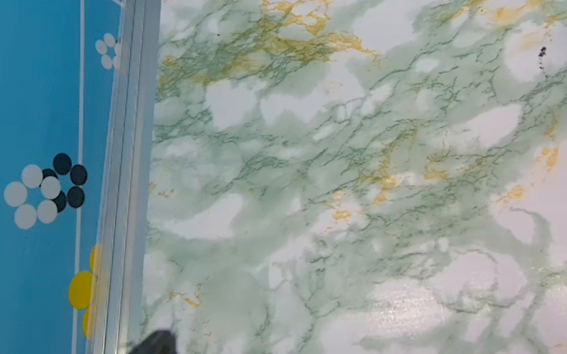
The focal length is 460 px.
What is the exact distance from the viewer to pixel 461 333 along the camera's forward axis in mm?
288

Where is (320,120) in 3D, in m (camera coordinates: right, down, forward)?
(0.029, -0.041, 0.353)

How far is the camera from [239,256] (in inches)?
14.20

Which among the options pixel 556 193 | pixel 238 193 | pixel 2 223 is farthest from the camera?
pixel 2 223

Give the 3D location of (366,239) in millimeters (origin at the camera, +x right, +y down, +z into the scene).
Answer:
(59, 38, 324)

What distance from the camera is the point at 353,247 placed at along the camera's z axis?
327mm

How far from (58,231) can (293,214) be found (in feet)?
0.647

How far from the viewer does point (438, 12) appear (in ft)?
1.069

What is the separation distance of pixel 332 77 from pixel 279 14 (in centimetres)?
7.5

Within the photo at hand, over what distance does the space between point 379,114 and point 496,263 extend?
125 mm

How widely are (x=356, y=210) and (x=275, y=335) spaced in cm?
9.2

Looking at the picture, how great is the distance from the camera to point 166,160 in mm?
400

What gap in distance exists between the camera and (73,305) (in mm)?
437

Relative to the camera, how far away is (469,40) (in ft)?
1.027

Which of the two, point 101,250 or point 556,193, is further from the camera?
point 101,250

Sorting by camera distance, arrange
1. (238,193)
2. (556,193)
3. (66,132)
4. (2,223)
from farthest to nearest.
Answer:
(66,132), (2,223), (238,193), (556,193)

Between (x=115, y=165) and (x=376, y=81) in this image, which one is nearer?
(x=376, y=81)

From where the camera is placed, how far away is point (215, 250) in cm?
37.0

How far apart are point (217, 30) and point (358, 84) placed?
0.138m

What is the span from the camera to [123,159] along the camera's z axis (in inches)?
16.83

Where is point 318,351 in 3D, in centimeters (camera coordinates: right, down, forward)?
(2.7, 10.3, 32.4)

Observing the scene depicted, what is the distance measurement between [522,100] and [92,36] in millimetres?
390
